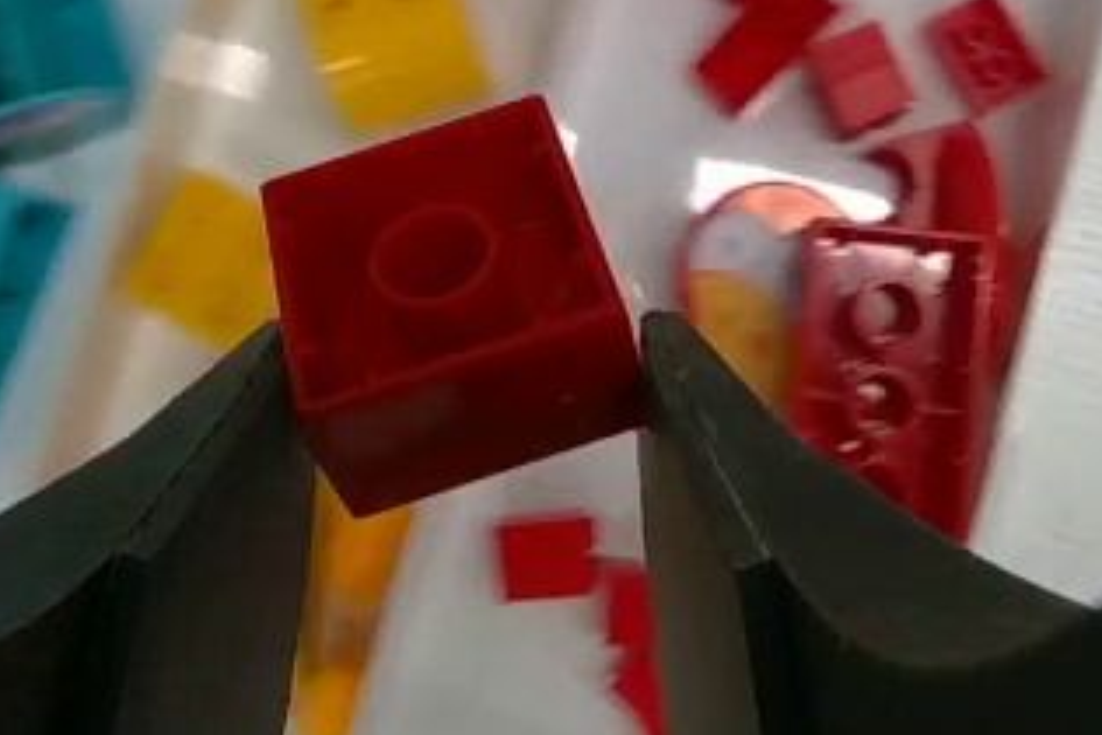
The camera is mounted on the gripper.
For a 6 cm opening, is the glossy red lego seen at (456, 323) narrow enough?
Yes

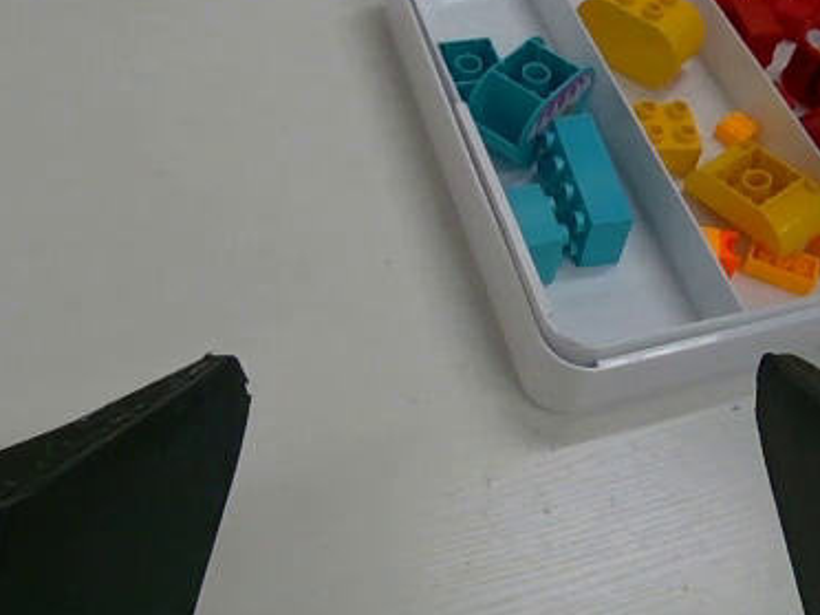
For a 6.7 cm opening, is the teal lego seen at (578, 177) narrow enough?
Yes

